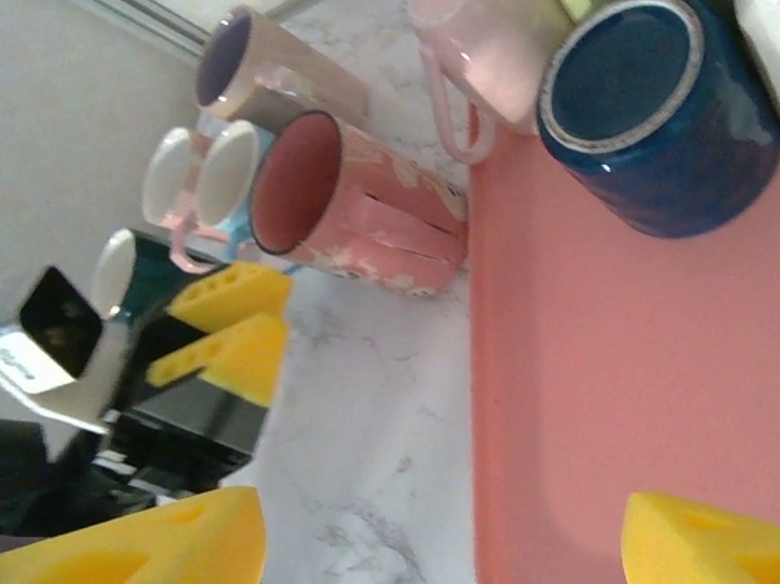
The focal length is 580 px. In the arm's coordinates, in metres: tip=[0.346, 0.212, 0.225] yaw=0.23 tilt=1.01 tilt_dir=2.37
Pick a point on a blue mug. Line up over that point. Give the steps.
Blue mug: at (661, 105)
Where the gripper would land: (767, 514)
Error right in the picture ≈ 0.011 m (measured in the arm's xy plane; from this camera angle, the point appears left of the landing spot)
Error up in the picture ≈ 0.146 m
Picture right, in the arm's axes = (cos(yaw), sin(yaw)) = (cos(0.23), sin(0.23)) = (0.974, 0.228)
Picture up, in the arm's axes = (-sin(yaw), cos(yaw)) = (-0.228, 0.974)
Move = error right × picture right + error up × picture up = 0.011 × (0.974, 0.228) + 0.146 × (-0.228, 0.974) = (-0.023, 0.145) m
Target = tip + move = (0.346, 0.212) + (-0.023, 0.145) = (0.323, 0.357) m
Distance to move = √((-0.023)² + 0.145²) = 0.147 m
Lined up to begin with (within 0.02 m)? 0.147 ≥ 0.02, so no
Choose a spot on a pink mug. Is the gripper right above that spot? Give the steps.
Pink mug: at (353, 208)
Where the gripper would land: (767, 514)
Error right in the picture ≈ -0.144 m
Error up in the picture ≈ 0.150 m
Picture right, in the arm's axes = (cos(yaw), sin(yaw)) = (cos(0.23), sin(0.23)) = (0.974, 0.228)
Picture up, in the arm's axes = (-sin(yaw), cos(yaw)) = (-0.228, 0.974)
Move = error right × picture right + error up × picture up = -0.144 × (0.974, 0.228) + 0.150 × (-0.228, 0.974) = (-0.174, 0.113) m
Target = tip + move = (0.346, 0.212) + (-0.174, 0.113) = (0.172, 0.325) m
Distance to move = √((-0.174)² + 0.113²) = 0.207 m
Lined up (within 0.02 m)? 0.207 ≥ 0.02, so no
